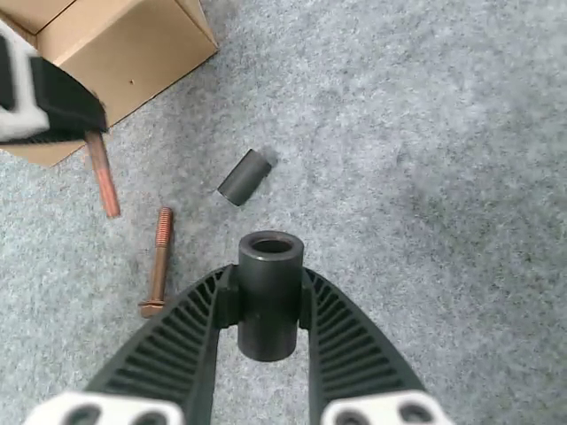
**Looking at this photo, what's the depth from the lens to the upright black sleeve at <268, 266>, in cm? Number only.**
11

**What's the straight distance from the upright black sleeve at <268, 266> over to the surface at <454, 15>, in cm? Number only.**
21

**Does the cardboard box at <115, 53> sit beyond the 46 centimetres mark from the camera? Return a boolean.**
false

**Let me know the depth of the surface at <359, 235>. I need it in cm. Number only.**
22

